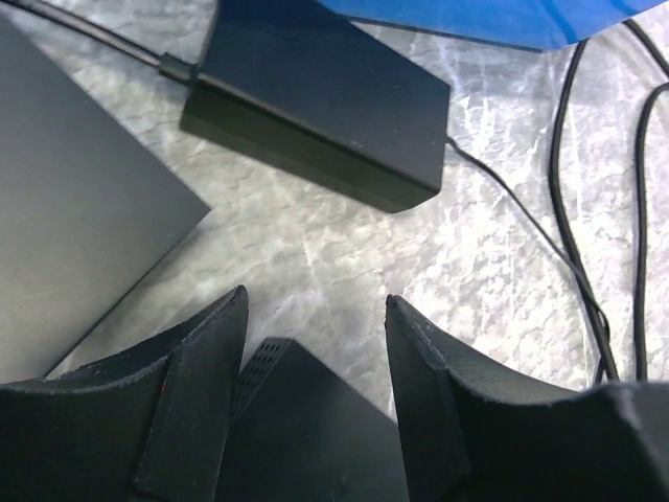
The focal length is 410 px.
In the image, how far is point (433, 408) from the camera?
0.084 meters

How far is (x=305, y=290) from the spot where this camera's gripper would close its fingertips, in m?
0.025

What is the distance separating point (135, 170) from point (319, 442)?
0.107m

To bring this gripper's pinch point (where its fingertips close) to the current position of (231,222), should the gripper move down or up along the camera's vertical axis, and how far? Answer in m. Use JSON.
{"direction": "up", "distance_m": 0.030}

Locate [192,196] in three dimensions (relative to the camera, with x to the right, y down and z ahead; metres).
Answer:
(-0.045, -0.019, 0.132)

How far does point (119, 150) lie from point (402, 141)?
10.4cm

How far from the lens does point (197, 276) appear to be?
153mm

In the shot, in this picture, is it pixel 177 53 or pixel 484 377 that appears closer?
pixel 484 377

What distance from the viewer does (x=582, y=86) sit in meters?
0.327

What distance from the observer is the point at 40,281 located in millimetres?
108

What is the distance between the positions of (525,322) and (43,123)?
24.6 centimetres

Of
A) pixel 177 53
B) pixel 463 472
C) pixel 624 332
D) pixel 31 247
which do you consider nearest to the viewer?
pixel 463 472

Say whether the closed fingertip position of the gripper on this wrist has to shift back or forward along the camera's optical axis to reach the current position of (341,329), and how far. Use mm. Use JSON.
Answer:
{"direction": "forward", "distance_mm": 30}

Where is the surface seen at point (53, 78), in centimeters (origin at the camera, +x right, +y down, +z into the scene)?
(-8.1, -5.1, 11.8)

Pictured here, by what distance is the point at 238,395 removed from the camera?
0.139 meters

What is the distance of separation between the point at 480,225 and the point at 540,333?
7.7 centimetres

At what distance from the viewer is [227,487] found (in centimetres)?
12.3

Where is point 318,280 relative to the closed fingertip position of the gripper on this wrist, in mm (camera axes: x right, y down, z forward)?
(0, -6, 28)

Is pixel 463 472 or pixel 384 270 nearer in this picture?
pixel 463 472

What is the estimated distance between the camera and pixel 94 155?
0.393 feet

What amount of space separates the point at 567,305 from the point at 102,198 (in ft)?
0.882

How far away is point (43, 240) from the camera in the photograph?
11.0cm

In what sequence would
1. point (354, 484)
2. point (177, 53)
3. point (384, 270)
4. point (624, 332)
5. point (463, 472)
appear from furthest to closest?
point (624, 332), point (384, 270), point (177, 53), point (354, 484), point (463, 472)

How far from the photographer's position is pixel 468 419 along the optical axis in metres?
0.063

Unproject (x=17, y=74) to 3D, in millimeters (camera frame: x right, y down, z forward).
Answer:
(-89, -50, 114)

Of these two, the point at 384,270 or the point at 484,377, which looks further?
the point at 384,270

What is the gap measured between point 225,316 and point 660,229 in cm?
39.4
